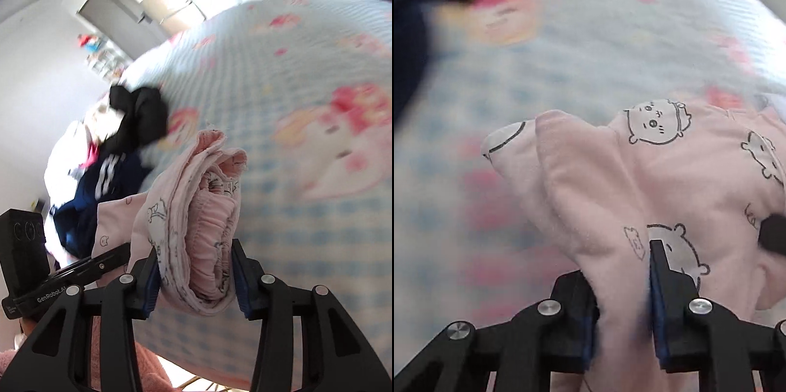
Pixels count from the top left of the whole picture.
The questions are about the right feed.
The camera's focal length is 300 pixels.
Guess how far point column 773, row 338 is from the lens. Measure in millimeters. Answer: 64 millimeters
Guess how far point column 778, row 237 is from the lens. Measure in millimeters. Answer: 133 millimeters
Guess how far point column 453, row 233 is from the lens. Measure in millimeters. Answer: 143 millimeters
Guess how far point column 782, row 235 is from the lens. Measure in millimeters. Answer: 132 millimeters
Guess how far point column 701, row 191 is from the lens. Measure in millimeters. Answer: 132 millimeters
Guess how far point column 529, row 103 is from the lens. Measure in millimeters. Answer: 208 millimeters
